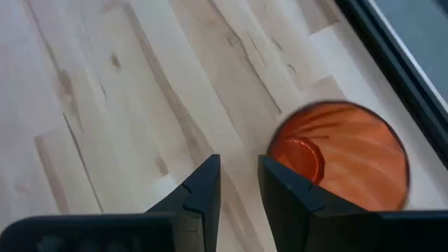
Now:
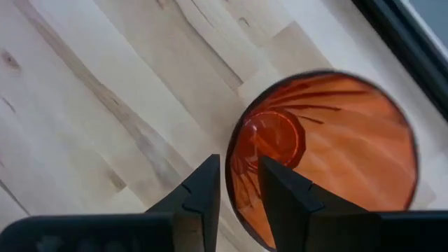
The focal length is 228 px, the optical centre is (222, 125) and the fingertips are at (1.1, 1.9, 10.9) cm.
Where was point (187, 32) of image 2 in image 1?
[248, 70]
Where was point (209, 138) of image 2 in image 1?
[244, 149]
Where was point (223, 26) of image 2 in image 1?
[275, 68]
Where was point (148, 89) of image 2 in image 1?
[206, 101]
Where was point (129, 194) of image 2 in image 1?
[169, 179]
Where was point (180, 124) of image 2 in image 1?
[224, 132]
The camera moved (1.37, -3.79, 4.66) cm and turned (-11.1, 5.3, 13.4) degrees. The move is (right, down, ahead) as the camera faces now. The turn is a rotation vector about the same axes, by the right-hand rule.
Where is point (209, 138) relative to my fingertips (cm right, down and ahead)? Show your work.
In image 1: (244, 149)
Lens distortion: small
Without the rotation = (244, 149) rotated by (11.1, -5.3, -13.4) degrees = (223, 102)
Disparity in y = 102 - 138 = -36 px
Pixels from centre = 102 - 125 = -23 px
Depth = (focal length * move down - pixels from centre * move ahead) / disparity = (228 * (-3.79) - (-23) * 4.66) / (-36) = (-864.12 - (-107.18)) / (-36) = -756.94 / (-36) = 21.0 cm
Right of the camera = (x - centre x) * depth / focal length = (209 - 222) * 21.0 / 228 = -1.2 cm
Down from the camera = (y - centre y) * depth / focal length = (138 - 125) * 21.0 / 228 = 1.2 cm
Offset = (right, down, depth) - fingertips = (-1.2, 1.2, 21.0) - (1.1, 1.9, 10.9) = (-2.3, -0.7, 10.1) cm
Between the fingers? no
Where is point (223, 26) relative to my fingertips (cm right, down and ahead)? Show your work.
In image 1: (275, 68)
Lens distortion: small
Without the rotation = (275, 68) rotated by (11.1, -5.3, -13.4) degrees = (236, 10)
Disparity in y = 10 - 26 = -16 px
Pixels from centre = 10 - 125 = -115 px
Depth = (focal length * move down - pixels from centre * move ahead) / disparity = (228 * (-3.79) - (-115) * 4.66) / (-16) = (-864.12 - (-535.9)) / (-16) = -328.22 / (-16) = 20.5 cm
Right of the camera = (x - centre x) * depth / focal length = (223 - 222) * 20.5 / 228 = 0.1 cm
Down from the camera = (y - centre y) * depth / focal length = (26 - 125) * 20.5 / 228 = -8.9 cm
Offset = (right, down, depth) - fingertips = (0.1, -8.9, 20.5) - (1.1, 1.9, 10.9) = (-1.0, -10.8, 9.6) cm
Between the fingers? no
